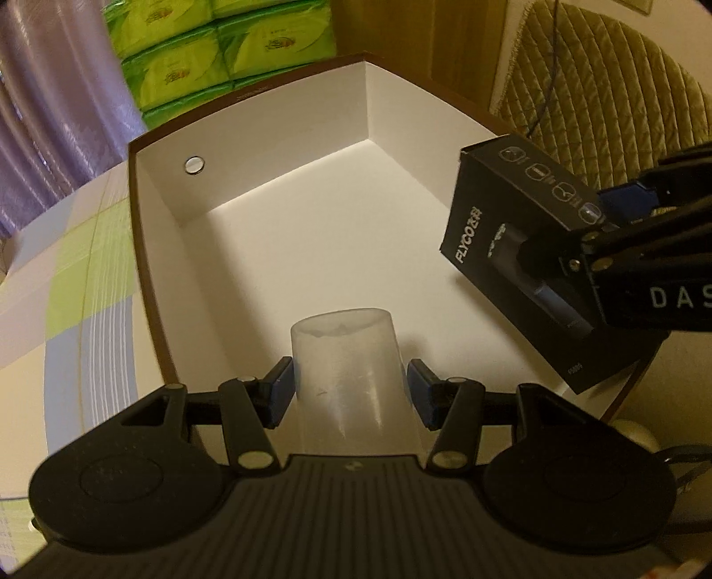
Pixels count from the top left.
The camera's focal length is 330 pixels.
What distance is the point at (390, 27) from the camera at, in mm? 443
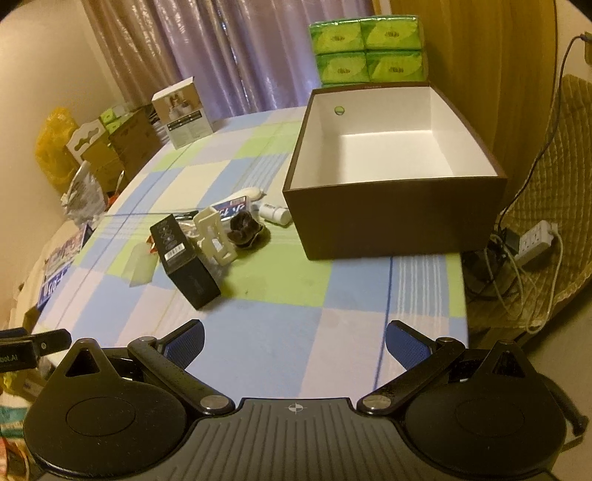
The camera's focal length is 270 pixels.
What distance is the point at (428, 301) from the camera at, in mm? 282
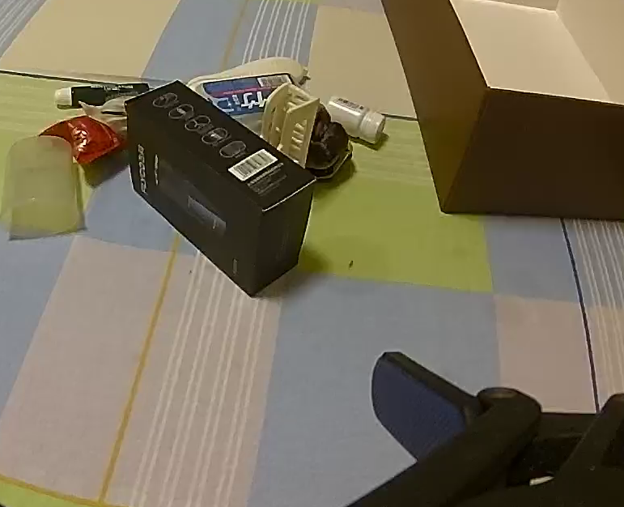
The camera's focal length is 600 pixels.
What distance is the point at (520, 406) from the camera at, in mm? 96
